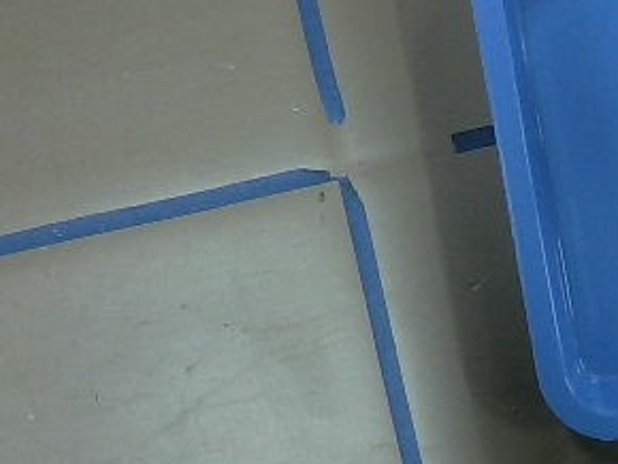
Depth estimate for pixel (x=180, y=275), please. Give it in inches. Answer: approx. 20.4 inches
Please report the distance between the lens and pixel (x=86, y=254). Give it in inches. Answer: approx. 20.6 inches
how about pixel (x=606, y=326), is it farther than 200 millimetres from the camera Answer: yes
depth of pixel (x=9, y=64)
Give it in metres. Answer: approx. 0.518 metres
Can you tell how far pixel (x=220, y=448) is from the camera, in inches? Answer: approx. 20.6 inches
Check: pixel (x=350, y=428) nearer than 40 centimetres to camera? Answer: no
